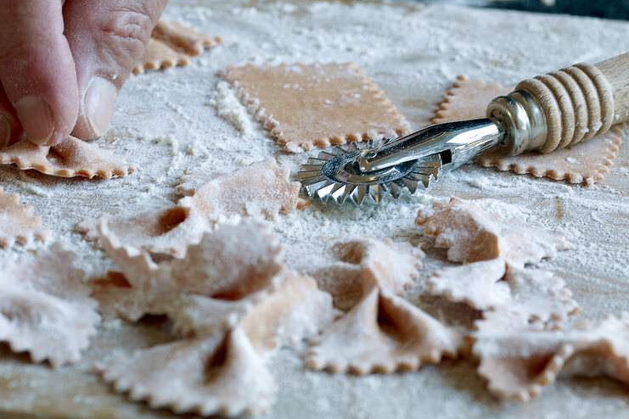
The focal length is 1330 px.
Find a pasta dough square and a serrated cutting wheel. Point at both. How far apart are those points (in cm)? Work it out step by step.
Pasta dough square: at (316, 103), depth: about 37.2 cm
Serrated cutting wheel: at (360, 183), depth: about 32.9 cm
Offset in the image plane: about 2.4 cm
Depth offset = 37.2 - 32.9 = 4.3 cm
Straight-line distance = sqrt(offset in the image plane^2 + depth offset^2) = sqrt(2.4^2 + 4.3^2) = 4.9 cm
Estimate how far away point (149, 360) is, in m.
0.275
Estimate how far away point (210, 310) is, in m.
0.280
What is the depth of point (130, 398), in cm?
26.9
